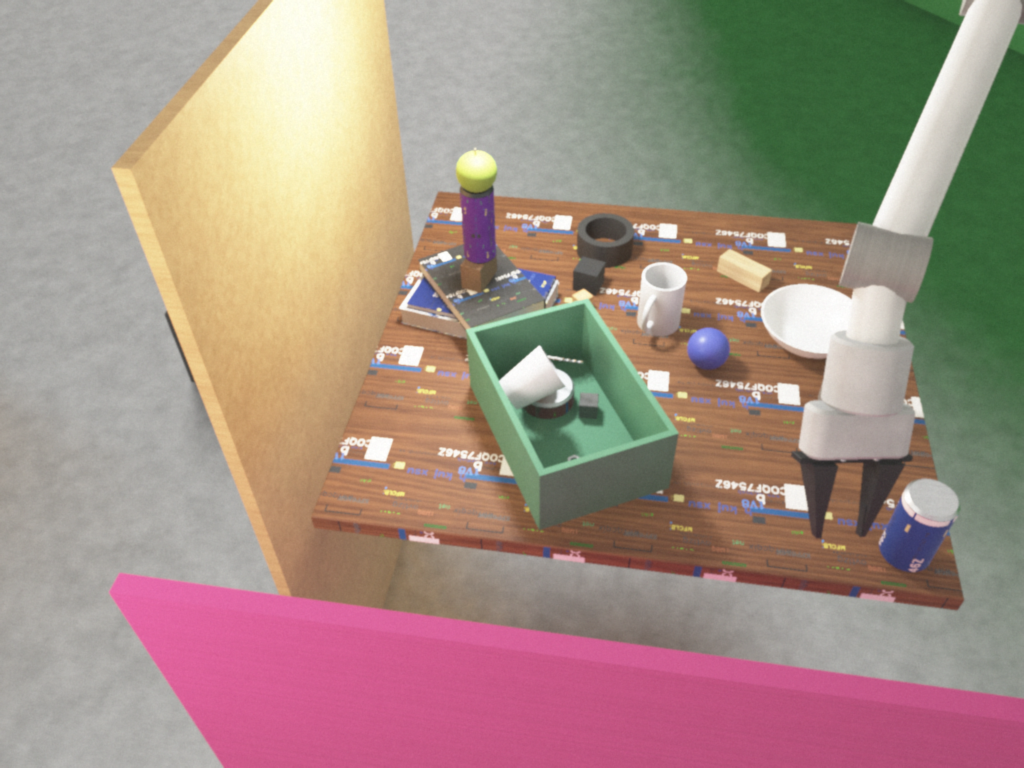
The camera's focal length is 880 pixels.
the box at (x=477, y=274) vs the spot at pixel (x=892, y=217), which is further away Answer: The box at (x=477, y=274).
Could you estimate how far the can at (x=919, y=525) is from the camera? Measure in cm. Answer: 109 cm.
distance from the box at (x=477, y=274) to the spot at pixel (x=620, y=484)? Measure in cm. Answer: 44 cm.
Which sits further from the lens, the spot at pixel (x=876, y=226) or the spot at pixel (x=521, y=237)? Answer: The spot at pixel (x=521, y=237).
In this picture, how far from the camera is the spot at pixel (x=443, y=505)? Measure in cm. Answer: 124 cm.
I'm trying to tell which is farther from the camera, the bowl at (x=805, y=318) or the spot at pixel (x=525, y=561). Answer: The spot at pixel (x=525, y=561).
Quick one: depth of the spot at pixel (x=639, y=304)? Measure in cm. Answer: 148 cm.
